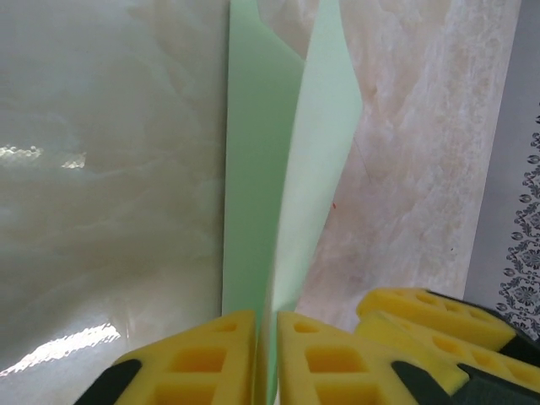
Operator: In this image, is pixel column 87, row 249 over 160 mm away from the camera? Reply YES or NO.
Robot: NO
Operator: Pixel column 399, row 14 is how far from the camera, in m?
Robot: Approximately 0.200 m.
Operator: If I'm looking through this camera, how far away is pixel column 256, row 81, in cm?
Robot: Roughly 12.4 cm from the viewpoint.
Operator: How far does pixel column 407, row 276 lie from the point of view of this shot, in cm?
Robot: Estimated at 29.6 cm.
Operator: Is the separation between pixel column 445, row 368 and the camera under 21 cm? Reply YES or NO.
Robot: YES
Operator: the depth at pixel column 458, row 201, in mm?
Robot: Looks like 380 mm.
